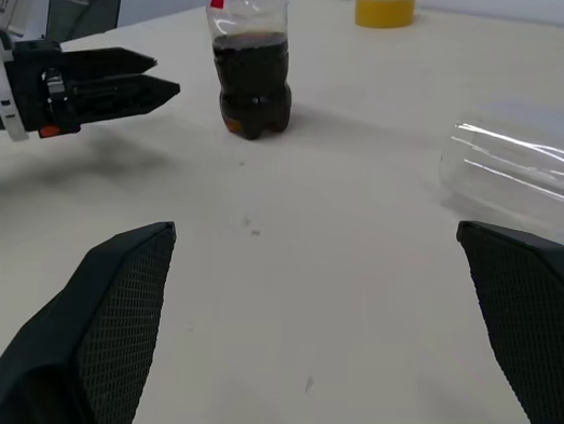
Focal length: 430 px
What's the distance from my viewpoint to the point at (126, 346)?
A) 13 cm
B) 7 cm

B)

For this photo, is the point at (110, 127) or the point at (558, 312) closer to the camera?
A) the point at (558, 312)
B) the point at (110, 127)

A)

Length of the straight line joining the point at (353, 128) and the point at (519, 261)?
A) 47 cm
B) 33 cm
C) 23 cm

B)

